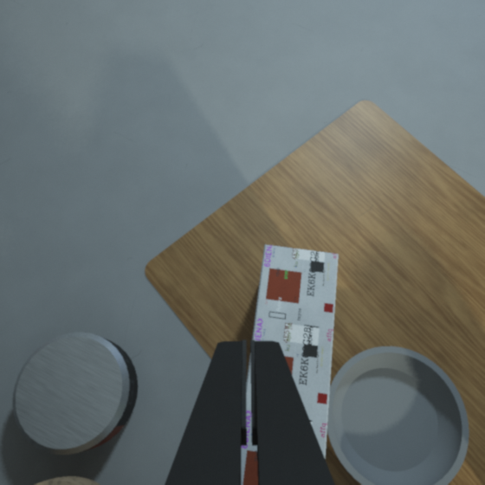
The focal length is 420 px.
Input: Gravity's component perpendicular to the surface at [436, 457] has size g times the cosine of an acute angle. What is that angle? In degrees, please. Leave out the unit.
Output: 44
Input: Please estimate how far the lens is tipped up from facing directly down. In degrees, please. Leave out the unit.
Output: 21
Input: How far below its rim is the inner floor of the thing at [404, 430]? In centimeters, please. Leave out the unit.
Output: 1.7
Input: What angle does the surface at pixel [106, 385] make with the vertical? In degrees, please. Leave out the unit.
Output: 90
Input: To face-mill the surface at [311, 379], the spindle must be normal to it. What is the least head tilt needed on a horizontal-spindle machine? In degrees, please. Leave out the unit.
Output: 90
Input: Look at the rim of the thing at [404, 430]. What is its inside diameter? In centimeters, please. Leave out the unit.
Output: 9.4
